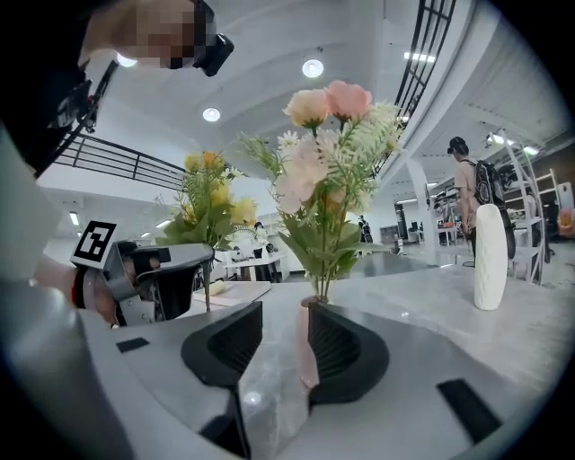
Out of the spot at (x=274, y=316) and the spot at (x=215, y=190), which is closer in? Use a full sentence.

The nearer to the camera, of the spot at (x=274, y=316) and the spot at (x=215, y=190), is the spot at (x=215, y=190).

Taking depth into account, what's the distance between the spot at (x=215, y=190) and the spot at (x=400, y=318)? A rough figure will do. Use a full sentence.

The straight-line distance between the spot at (x=215, y=190) and the spot at (x=400, y=318) is 0.5 m.

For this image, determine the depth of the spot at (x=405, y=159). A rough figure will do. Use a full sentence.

The depth at the spot at (x=405, y=159) is 2.2 m.

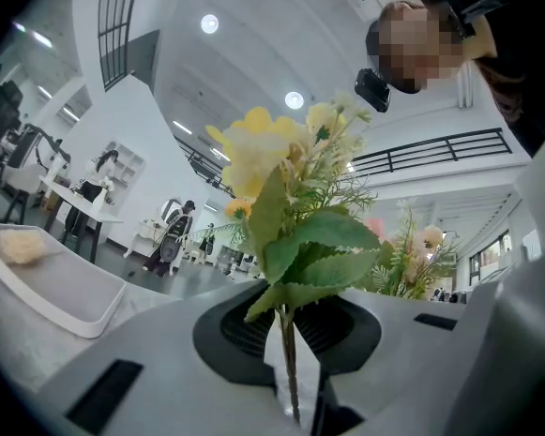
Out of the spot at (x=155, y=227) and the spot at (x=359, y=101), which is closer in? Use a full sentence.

The nearer to the camera, of the spot at (x=155, y=227) and the spot at (x=359, y=101), is the spot at (x=155, y=227).

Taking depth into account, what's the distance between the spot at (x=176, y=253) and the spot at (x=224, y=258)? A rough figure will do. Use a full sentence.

The straight-line distance between the spot at (x=176, y=253) and the spot at (x=224, y=258) is 3.1 m.

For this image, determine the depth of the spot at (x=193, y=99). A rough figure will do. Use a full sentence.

The depth at the spot at (x=193, y=99) is 4.3 m.

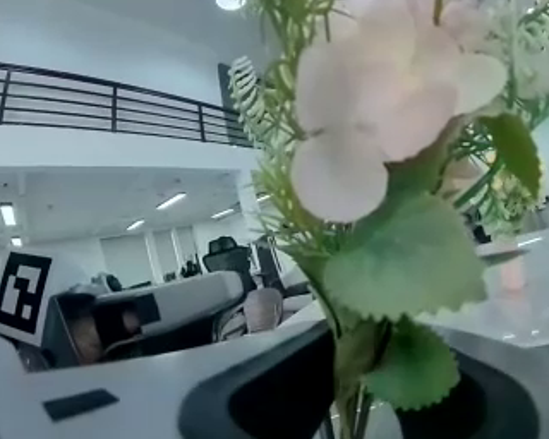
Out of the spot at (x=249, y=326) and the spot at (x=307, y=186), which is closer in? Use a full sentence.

The nearer to the camera, of the spot at (x=249, y=326) and the spot at (x=307, y=186), is the spot at (x=307, y=186).

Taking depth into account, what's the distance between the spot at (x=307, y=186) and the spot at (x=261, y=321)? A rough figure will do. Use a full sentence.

The straight-line distance between the spot at (x=307, y=186) and the spot at (x=261, y=321) is 1.6 m.

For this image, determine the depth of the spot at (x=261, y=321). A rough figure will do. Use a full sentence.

The depth at the spot at (x=261, y=321) is 1.6 m.

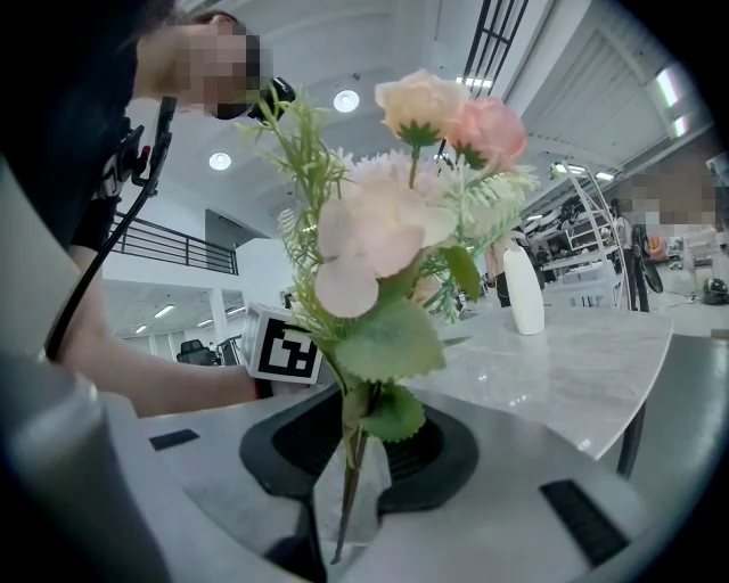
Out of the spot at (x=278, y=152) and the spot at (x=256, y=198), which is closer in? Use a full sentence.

The nearer to the camera, of the spot at (x=278, y=152) and the spot at (x=256, y=198), is the spot at (x=278, y=152).

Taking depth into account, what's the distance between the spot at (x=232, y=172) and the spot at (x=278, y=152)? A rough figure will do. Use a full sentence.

The straight-line distance between the spot at (x=232, y=172) and the spot at (x=278, y=152) is 1.5 m.

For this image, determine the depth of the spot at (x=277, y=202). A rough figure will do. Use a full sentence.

The depth at the spot at (x=277, y=202) is 5.5 m.

